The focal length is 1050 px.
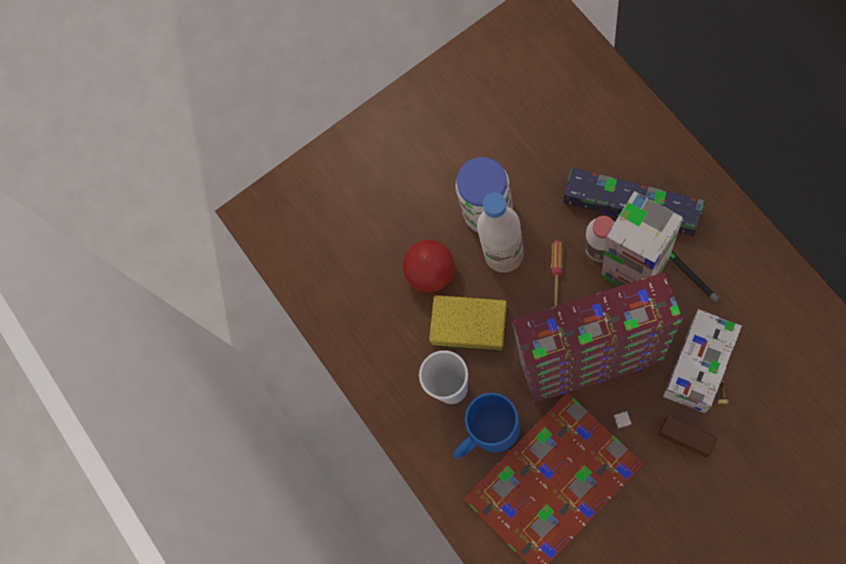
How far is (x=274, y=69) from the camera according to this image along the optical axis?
97.56 inches

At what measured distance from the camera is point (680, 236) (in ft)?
5.172

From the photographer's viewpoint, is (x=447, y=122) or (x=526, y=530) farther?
(x=447, y=122)

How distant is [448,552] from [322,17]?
126.4 cm

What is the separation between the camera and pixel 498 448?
1493 mm

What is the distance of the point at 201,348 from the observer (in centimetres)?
188.2

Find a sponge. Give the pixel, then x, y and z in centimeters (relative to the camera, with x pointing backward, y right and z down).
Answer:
(468,322), at (-154.8, 6.7, 6.0)

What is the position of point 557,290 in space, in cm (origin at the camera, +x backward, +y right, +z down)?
(-156.8, 20.0, 1.2)

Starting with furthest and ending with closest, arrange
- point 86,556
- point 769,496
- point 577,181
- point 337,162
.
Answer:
point 86,556 > point 337,162 > point 577,181 > point 769,496

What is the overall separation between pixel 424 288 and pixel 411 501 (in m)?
0.759

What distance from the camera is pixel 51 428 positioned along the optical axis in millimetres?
2316

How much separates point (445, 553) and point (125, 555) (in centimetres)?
67.9

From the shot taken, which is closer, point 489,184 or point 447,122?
point 489,184

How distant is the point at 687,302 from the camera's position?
1.549 m

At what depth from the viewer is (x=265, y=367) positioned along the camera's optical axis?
2.290 metres

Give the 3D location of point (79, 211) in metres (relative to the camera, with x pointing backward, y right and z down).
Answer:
(-2.447, -0.798, -0.165)

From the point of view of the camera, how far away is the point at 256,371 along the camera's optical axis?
229.0 cm

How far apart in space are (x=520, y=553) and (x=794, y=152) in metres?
0.836
